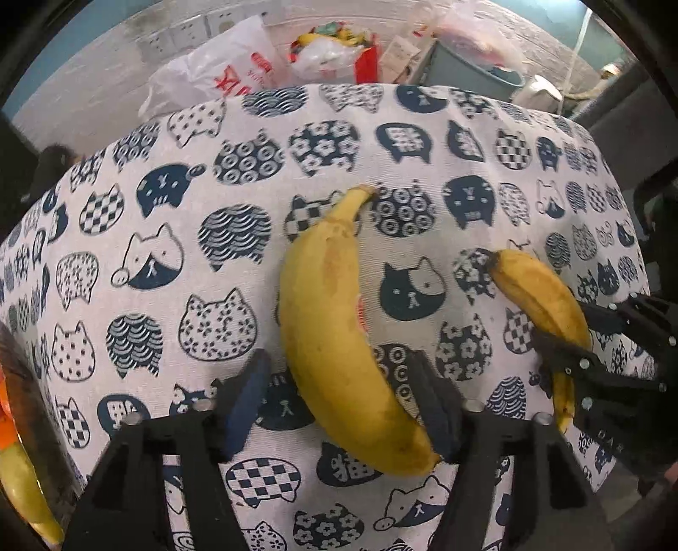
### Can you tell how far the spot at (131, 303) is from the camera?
110mm

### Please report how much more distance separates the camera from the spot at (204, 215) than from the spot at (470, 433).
65mm

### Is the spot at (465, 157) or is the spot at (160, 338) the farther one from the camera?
The spot at (465, 157)

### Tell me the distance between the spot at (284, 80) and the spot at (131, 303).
564mm

